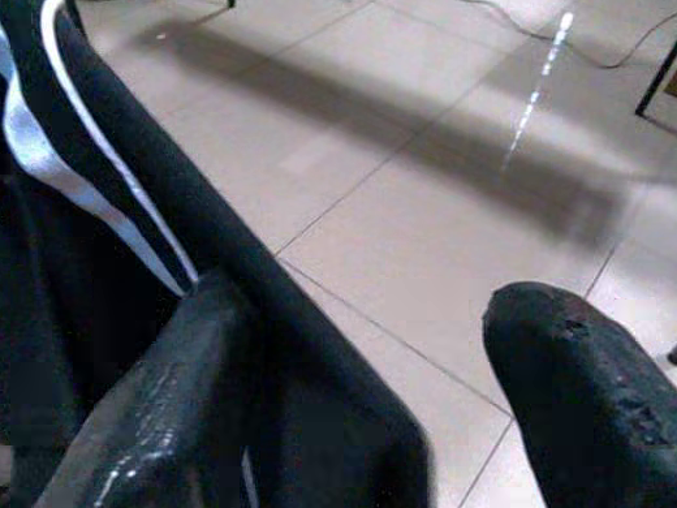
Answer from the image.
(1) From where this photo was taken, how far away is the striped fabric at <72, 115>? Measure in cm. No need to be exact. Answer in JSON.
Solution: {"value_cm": 11}
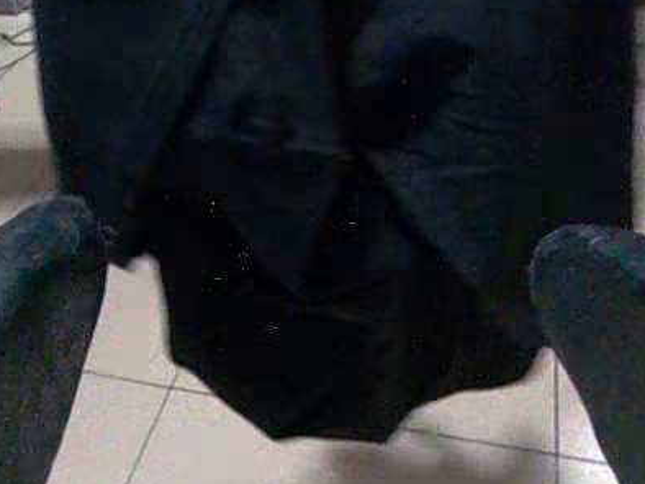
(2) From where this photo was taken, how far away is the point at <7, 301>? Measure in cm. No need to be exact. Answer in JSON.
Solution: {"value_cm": 7}
